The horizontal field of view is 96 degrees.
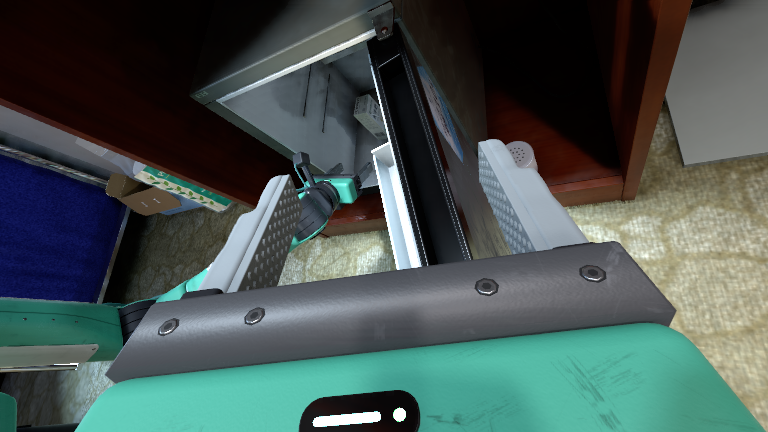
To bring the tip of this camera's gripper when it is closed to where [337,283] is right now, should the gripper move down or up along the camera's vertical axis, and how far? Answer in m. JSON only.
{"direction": "down", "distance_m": 0.034}

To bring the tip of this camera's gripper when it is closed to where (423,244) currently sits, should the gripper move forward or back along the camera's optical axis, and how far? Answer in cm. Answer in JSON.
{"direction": "forward", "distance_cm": 14.4}

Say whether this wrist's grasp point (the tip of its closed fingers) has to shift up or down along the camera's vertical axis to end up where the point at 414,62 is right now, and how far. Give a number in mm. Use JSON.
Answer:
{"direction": "up", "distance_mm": 166}

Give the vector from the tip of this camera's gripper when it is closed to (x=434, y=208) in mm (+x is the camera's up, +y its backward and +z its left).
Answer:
(-11, -178, -49)

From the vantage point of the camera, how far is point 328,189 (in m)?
0.685

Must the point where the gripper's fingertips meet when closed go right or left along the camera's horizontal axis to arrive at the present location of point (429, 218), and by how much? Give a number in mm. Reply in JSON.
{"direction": "right", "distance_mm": 44}

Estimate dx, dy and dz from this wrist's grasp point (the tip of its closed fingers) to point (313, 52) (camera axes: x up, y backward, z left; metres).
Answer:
(0.216, -0.333, 0.102)

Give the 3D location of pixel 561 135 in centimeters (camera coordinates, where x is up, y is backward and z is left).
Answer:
(18.0, -77.4, -39.6)

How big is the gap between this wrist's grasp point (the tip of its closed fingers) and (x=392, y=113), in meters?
0.240

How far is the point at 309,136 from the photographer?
0.817 meters

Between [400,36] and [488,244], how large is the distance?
263 mm

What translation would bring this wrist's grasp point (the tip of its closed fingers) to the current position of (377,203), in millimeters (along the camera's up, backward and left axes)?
(16, -803, 19)

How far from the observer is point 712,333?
0.628 metres

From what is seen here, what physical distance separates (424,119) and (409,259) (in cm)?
22.5

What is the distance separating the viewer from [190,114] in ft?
2.513

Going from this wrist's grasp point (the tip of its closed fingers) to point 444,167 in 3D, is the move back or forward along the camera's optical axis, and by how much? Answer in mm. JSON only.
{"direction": "forward", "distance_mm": 162}

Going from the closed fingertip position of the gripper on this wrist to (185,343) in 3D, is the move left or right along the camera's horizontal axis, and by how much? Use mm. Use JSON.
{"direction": "left", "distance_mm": 43}

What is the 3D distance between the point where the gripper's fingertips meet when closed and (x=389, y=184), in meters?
0.393

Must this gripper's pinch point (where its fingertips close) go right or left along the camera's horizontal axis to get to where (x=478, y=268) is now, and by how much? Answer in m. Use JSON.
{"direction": "right", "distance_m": 0.020}

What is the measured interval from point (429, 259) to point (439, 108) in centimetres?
24.8
